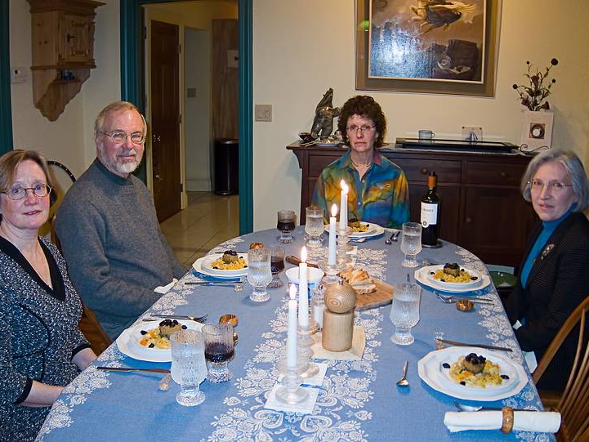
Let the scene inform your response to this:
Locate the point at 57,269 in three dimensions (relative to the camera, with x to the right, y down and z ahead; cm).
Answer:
(-72, 15, 189)

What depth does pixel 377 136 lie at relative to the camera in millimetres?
3155

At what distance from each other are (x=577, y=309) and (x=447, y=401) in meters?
0.70

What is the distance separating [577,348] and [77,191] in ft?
5.86

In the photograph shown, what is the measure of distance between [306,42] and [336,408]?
3.49m

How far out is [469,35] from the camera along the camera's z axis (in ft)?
13.7

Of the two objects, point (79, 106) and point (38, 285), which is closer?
point (38, 285)

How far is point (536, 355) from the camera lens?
209 centimetres

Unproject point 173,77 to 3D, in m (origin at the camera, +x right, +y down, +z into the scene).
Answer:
(-1.22, -1.45, 6.28)

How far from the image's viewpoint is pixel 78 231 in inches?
89.0

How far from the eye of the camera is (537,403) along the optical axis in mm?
1388

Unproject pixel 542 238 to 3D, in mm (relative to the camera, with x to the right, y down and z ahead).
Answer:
(909, 66, 2307)

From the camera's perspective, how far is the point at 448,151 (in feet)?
12.9

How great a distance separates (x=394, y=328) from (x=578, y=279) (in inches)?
27.9

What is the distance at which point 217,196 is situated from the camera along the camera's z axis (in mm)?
7768

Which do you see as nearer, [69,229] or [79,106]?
[69,229]

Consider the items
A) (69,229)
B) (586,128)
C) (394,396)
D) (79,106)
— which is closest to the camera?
(394,396)

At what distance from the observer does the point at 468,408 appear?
1.34 meters

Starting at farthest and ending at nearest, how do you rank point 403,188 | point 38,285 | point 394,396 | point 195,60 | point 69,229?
point 195,60
point 403,188
point 69,229
point 38,285
point 394,396

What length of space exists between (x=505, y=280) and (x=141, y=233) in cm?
193

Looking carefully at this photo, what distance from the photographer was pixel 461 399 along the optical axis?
1373 mm

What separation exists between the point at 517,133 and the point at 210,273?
2.86 meters
